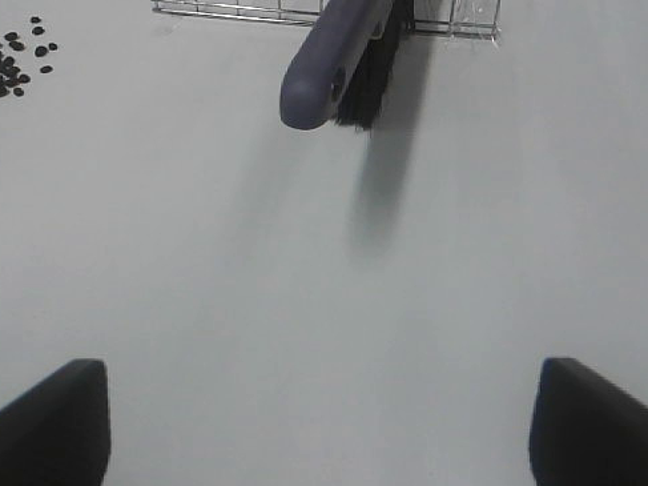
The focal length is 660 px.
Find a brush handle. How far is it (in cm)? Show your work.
Pixel: (316, 81)
Endpoints: (321, 13), (368, 40)
Apparent size = √((368 − 321)² + (40 − 13)²) = 54 px
Real size ≈ 2.9 cm
Distance = focal length × real size ÷ apparent size = 660 × 2.9 ÷ 54 = 35.4 cm
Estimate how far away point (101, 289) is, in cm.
41.0
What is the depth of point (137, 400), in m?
0.366
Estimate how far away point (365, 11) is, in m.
0.372
